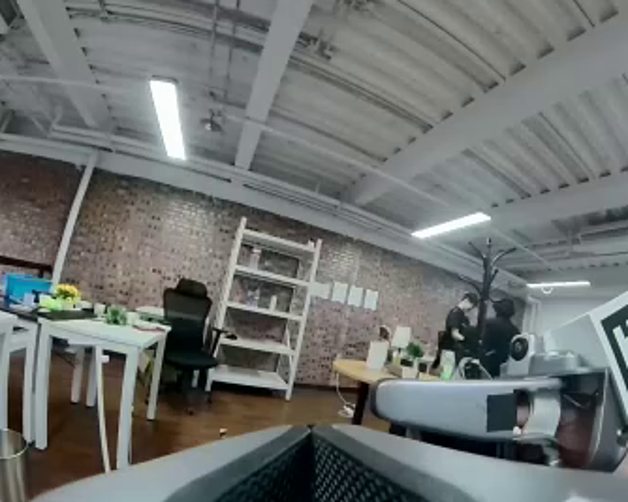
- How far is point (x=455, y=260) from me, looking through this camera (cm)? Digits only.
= 501.5
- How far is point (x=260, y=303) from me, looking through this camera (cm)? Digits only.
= 332.1
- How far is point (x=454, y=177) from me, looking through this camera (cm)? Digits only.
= 330.1
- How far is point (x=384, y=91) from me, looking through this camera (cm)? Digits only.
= 230.6
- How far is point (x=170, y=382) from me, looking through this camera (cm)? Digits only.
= 254.9
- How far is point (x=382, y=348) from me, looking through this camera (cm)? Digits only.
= 220.0
